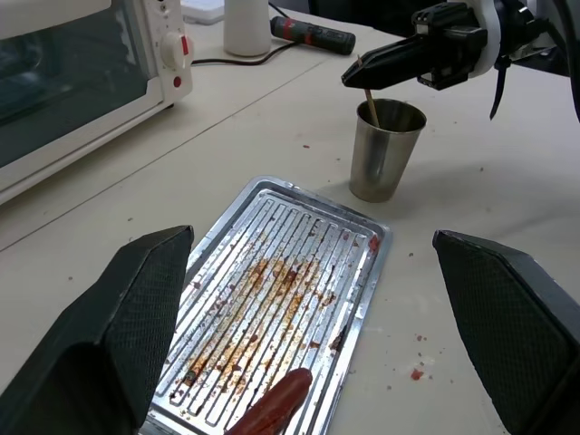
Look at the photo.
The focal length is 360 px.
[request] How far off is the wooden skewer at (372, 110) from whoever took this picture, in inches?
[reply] 12.6 inches
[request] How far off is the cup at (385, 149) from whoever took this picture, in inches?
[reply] 12.0 inches
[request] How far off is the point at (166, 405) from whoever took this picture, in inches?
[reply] 8.0 inches
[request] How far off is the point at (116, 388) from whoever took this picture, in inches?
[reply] 2.4 inches
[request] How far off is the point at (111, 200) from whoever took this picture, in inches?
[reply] 13.0 inches
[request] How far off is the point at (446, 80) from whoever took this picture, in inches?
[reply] 11.3 inches
